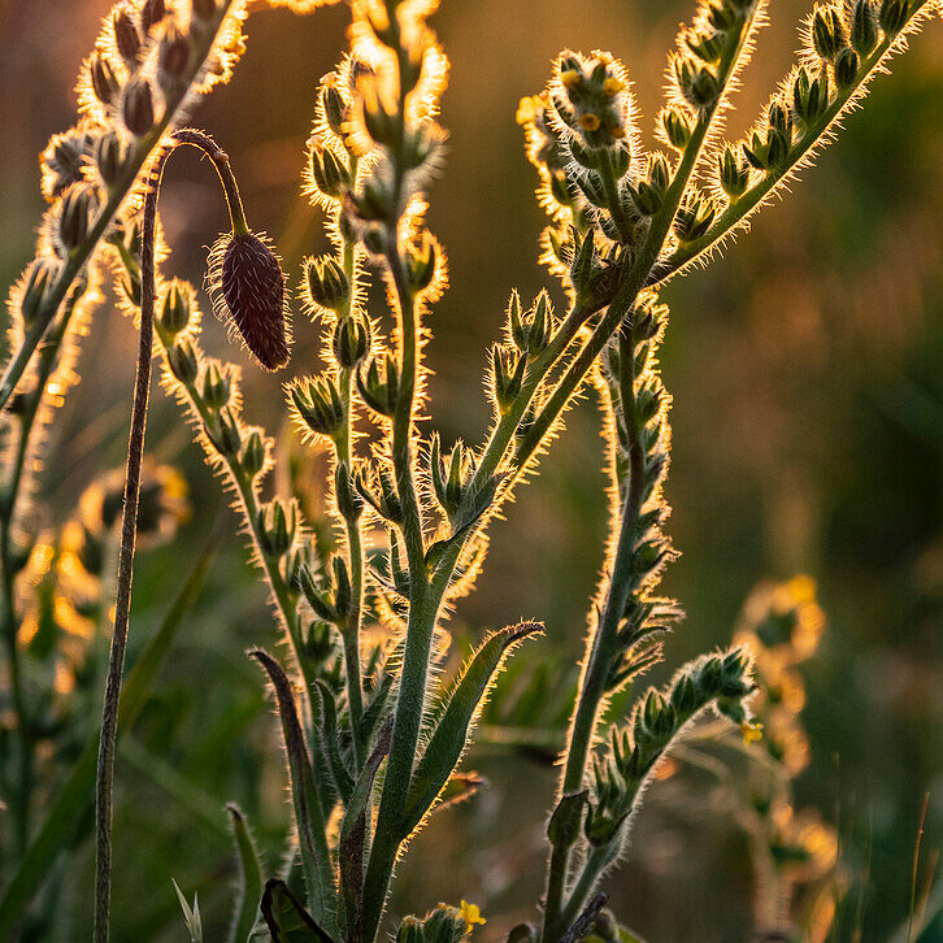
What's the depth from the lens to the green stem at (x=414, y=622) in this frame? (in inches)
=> 9.6 inches
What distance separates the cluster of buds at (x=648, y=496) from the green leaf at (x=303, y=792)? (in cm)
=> 5.9 centimetres
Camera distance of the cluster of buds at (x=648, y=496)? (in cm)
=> 26.7 centimetres
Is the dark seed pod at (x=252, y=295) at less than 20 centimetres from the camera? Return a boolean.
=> false
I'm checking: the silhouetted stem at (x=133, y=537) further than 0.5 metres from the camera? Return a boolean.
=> false
